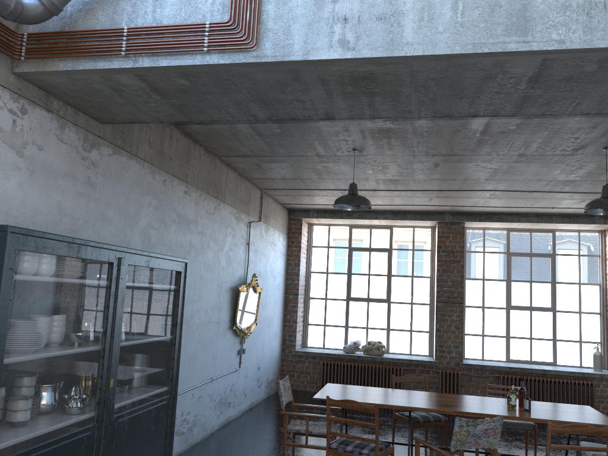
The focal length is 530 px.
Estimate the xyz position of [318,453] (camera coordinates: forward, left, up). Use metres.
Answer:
(6.78, -0.19, -2.90)

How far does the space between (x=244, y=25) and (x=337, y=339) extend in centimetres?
954

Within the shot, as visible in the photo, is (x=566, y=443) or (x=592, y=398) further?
(x=592, y=398)

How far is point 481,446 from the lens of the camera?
15.7 feet

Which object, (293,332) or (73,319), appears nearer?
(73,319)

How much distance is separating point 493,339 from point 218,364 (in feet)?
21.1

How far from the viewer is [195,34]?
3.36m

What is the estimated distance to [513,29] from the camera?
298cm

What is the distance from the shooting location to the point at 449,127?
5.74m

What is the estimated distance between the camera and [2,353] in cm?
286

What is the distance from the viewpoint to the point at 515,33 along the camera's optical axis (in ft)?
9.77

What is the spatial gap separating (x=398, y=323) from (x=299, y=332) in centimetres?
222

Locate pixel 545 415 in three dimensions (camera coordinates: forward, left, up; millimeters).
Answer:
(5470, -2513, -1952)

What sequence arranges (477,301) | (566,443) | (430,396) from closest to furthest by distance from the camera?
1. (430,396)
2. (566,443)
3. (477,301)

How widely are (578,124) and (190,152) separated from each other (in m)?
4.40

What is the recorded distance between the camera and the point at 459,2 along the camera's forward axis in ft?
10.1

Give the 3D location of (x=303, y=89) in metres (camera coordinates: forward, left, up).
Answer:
(3.68, 0.01, 0.97)

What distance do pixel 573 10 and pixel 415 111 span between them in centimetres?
128

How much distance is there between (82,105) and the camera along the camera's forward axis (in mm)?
4251

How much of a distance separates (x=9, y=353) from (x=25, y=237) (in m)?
0.65

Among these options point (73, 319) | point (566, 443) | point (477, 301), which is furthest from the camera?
point (477, 301)

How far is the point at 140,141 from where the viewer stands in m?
5.37

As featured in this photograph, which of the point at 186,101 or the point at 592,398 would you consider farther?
the point at 592,398
